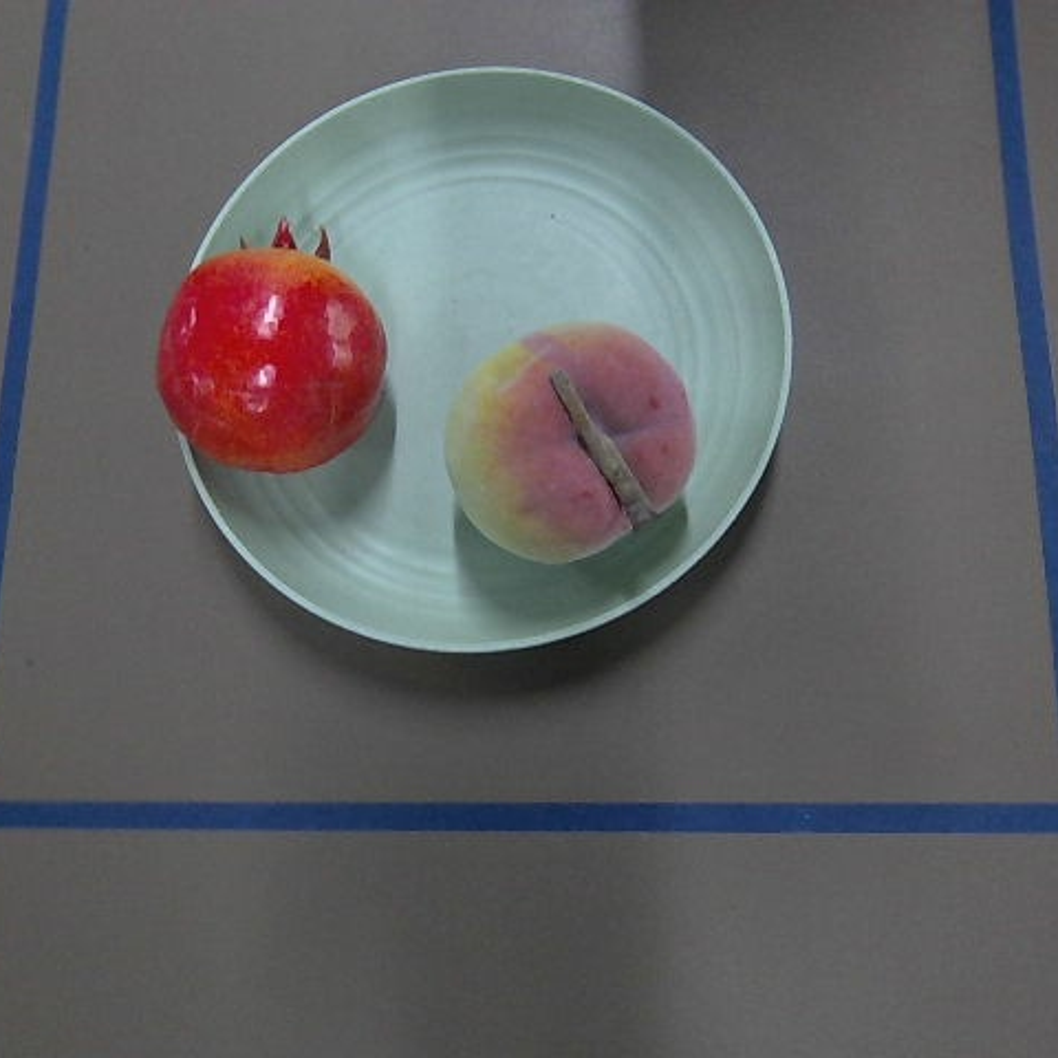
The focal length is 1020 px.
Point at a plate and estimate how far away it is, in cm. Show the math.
Position in the image: (501, 203)
Edges: (469, 651), (510, 68)
Size in pixels = √((510 − 469)² + (651 − 68)²) = 584 px
Actual size ≈ 22.8 cm
Depth = focal length × actual size / size in pixels = 1020 × 22.8 / 584 = 39.8 cm
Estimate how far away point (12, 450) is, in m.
0.410
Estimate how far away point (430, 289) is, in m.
0.403
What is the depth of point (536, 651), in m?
0.378
